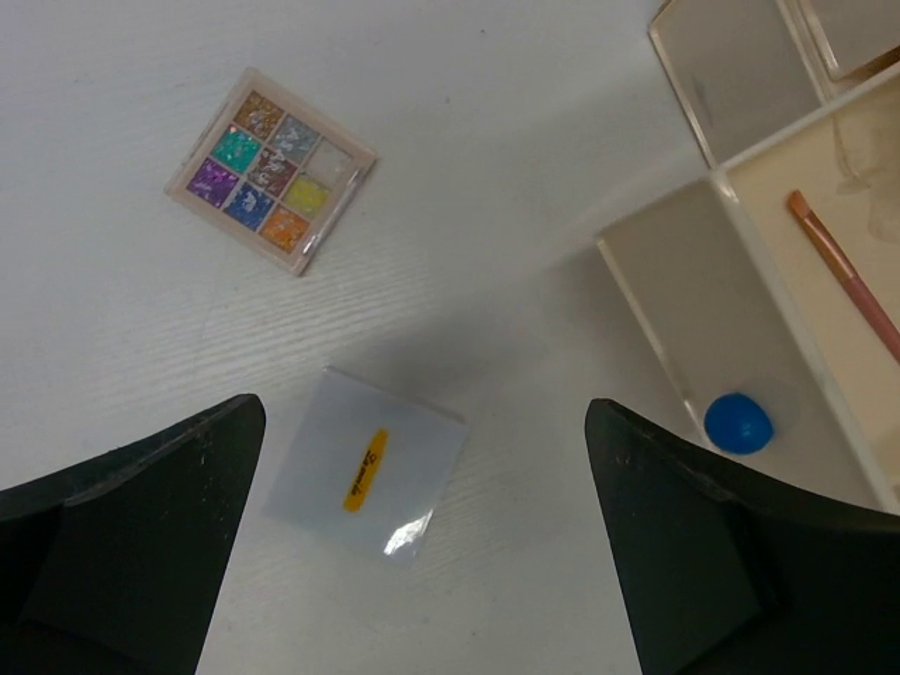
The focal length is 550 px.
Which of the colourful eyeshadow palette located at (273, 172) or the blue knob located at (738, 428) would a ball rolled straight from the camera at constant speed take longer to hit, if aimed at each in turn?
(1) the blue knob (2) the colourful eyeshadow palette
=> 2
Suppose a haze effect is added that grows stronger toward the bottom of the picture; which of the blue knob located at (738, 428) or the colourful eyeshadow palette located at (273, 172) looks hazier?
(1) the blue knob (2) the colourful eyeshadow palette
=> 1
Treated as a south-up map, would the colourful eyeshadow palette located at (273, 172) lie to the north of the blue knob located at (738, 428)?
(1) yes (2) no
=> 2
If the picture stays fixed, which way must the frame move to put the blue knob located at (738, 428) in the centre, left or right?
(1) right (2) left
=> 1
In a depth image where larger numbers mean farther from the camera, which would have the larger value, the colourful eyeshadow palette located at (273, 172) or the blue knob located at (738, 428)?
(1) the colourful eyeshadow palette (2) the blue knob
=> 1
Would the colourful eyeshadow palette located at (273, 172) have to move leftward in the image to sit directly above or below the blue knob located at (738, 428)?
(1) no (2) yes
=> 1
